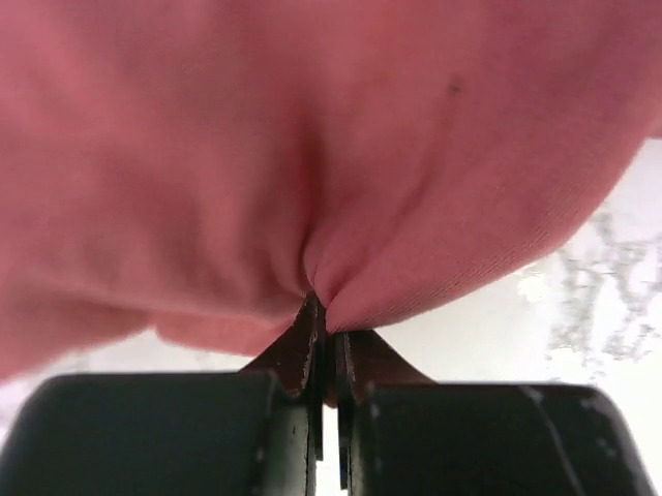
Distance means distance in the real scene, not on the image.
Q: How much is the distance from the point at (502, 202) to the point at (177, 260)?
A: 116 millimetres
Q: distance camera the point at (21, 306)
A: 165 millimetres
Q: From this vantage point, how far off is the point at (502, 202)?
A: 119 millimetres
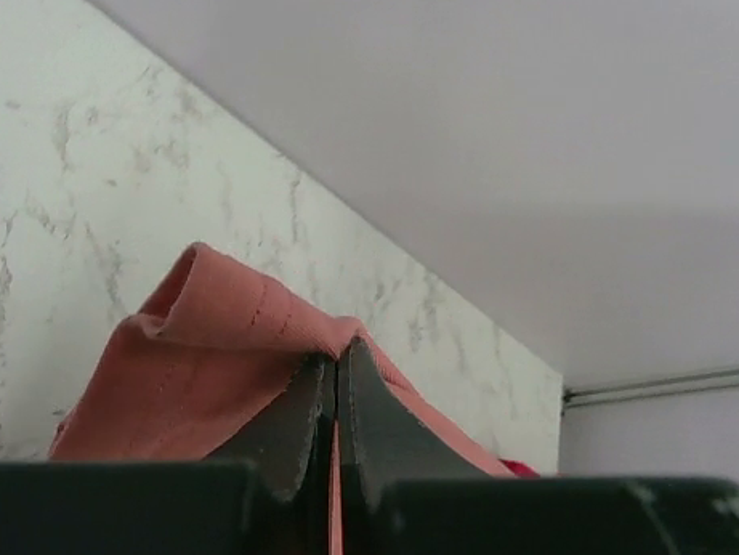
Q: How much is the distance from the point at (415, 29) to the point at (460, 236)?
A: 322 millimetres
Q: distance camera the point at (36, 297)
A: 536 millimetres
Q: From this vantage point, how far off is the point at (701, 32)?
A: 545 millimetres
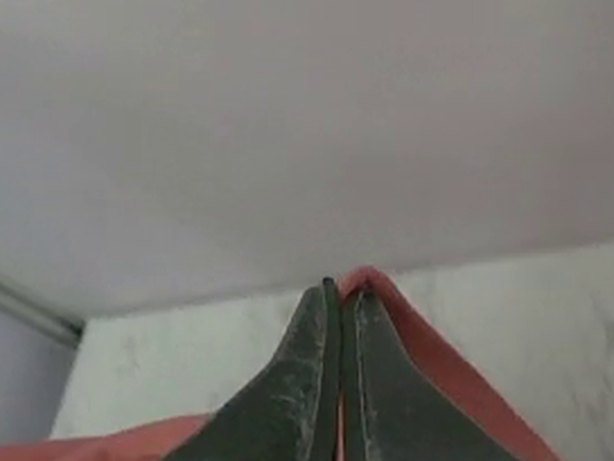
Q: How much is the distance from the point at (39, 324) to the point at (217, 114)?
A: 529 millimetres
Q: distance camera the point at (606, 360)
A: 682 millimetres
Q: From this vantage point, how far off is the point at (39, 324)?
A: 1097 millimetres
